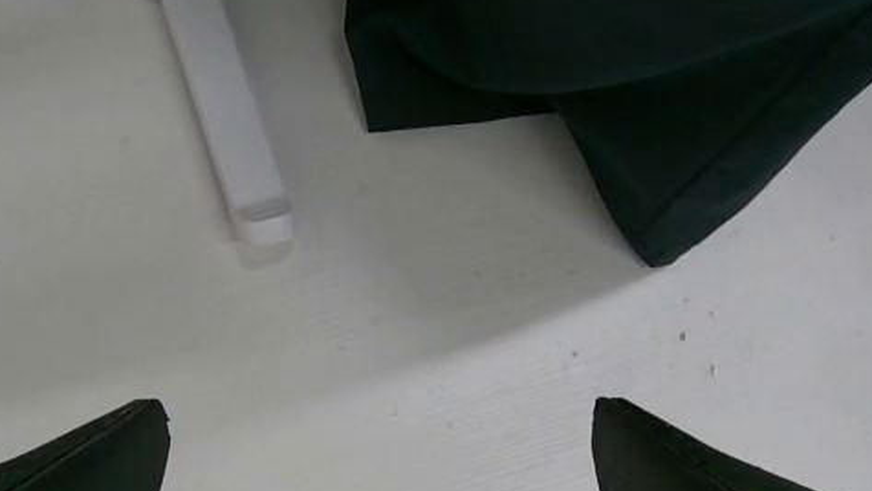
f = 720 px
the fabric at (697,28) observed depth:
257 mm
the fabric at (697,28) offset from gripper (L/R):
right: 113 mm
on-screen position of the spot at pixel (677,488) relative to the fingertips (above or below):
below
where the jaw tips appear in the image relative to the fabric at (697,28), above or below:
below
